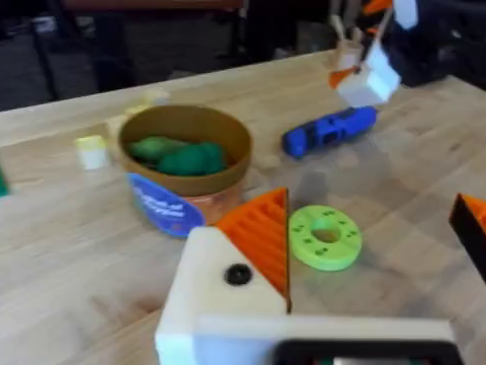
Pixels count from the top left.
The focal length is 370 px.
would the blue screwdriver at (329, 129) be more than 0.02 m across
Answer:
Yes.
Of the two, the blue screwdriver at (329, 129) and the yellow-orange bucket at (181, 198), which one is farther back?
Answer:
The blue screwdriver.
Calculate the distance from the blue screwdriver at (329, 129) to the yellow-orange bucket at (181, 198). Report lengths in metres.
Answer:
0.298 m.
